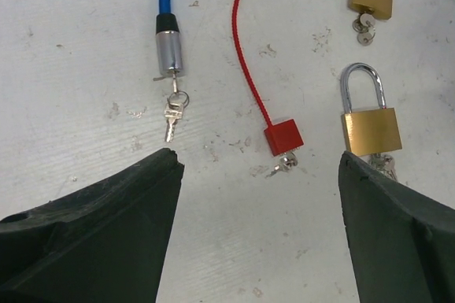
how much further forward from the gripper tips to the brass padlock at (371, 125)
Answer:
~6.4 inches.
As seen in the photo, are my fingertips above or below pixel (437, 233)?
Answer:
Above.
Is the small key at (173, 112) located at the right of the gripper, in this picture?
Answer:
No.
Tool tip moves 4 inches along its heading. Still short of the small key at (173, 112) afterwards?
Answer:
Yes.
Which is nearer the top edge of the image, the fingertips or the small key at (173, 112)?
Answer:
The small key at (173, 112).
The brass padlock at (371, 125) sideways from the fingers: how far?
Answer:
Right: 4.8 inches.
